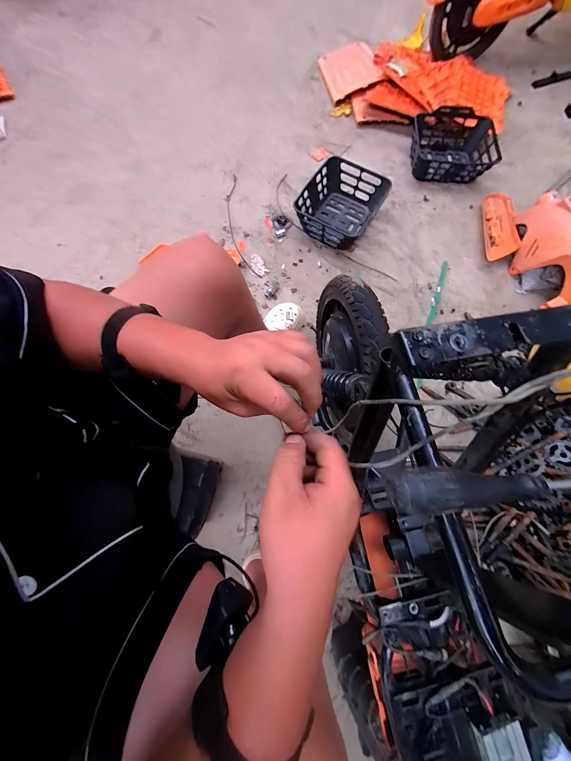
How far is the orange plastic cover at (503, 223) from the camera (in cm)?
105.8
